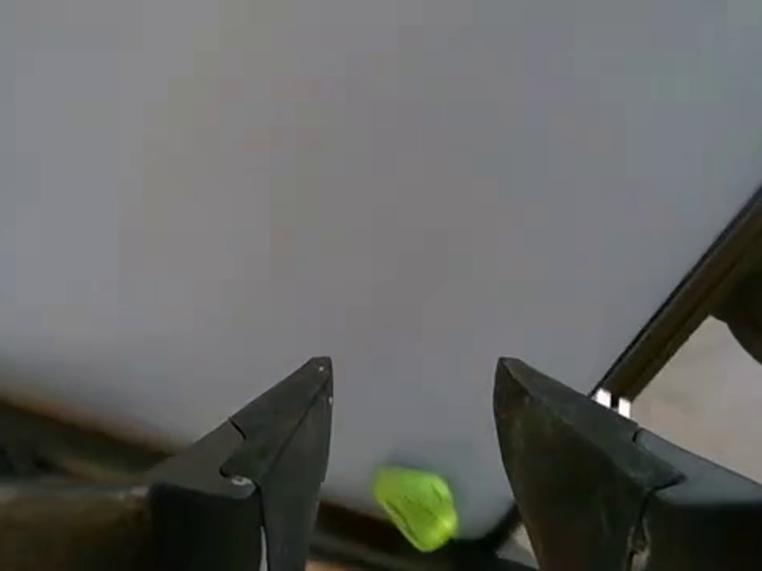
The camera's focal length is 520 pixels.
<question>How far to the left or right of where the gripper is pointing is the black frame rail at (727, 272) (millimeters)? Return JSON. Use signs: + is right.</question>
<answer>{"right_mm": 142}</answer>
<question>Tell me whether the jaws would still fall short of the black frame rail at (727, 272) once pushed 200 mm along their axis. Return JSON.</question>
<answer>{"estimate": false}</answer>
